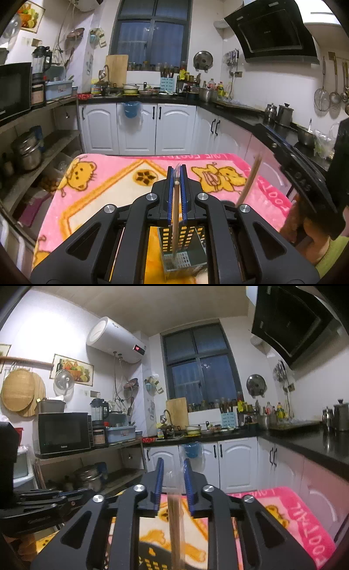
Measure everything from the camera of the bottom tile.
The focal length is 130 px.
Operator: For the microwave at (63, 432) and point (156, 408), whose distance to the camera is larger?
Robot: point (156, 408)
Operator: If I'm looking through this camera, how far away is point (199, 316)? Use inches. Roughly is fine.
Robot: about 66 inches
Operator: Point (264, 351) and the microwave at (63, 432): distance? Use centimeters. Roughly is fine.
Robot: about 253 centimeters
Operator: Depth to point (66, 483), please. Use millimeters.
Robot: about 760 millimeters
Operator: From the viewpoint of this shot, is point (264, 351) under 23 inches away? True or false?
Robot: false
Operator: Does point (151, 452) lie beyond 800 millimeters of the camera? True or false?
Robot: true
